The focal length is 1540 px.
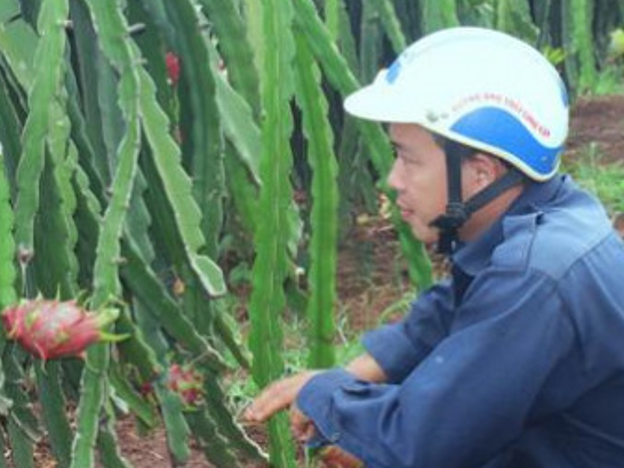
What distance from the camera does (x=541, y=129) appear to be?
1849 mm

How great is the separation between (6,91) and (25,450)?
0.47 meters

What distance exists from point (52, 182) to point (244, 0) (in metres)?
0.79

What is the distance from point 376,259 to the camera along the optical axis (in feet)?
11.7

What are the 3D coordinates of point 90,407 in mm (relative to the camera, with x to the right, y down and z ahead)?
(-265, 207, 1859)

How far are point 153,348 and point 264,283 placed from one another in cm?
19

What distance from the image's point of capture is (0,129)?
1.89 meters

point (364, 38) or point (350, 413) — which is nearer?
point (350, 413)

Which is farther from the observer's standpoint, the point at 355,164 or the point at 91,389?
the point at 355,164

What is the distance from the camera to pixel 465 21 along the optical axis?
3340mm

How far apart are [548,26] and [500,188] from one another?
2276 millimetres

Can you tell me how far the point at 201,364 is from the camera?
2126 millimetres

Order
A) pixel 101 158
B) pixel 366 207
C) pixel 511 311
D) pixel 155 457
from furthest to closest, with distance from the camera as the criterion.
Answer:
1. pixel 366 207
2. pixel 155 457
3. pixel 101 158
4. pixel 511 311

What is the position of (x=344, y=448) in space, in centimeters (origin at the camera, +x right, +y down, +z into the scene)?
(4, 26, 187)

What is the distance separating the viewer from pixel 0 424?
2.20 meters

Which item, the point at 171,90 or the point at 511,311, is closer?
the point at 511,311

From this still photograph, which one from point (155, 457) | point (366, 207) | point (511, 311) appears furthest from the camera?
point (366, 207)

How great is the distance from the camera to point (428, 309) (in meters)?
2.05

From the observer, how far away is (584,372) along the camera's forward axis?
175 centimetres

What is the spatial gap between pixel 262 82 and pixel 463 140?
27cm

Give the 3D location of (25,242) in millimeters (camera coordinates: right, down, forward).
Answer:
(-332, 9, 1803)

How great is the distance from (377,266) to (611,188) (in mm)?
819

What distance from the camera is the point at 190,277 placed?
210 cm
